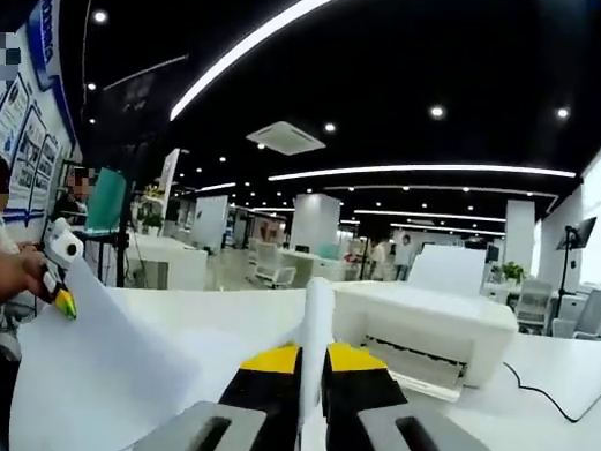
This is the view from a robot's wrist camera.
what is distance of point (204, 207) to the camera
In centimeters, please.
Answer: ~297.2 cm
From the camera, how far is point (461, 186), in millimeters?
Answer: ~4205 mm
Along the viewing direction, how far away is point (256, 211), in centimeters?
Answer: ~547.8 cm
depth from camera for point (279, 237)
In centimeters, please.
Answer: ~535.3 cm
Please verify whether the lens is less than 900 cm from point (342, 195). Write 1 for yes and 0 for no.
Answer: 1
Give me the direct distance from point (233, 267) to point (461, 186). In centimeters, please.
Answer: ~515.8 cm
